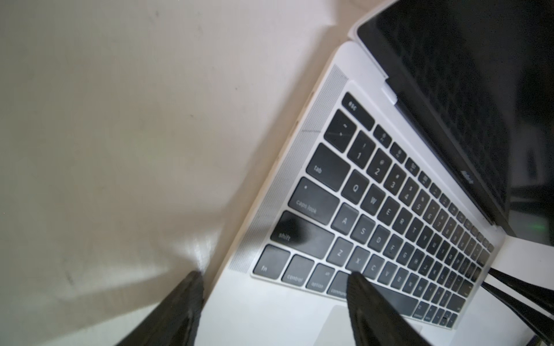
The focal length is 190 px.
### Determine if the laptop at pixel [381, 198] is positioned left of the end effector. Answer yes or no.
no

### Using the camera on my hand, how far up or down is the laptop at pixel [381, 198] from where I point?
1.5 centimetres up

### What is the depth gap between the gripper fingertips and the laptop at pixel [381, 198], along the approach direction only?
4.4 centimetres

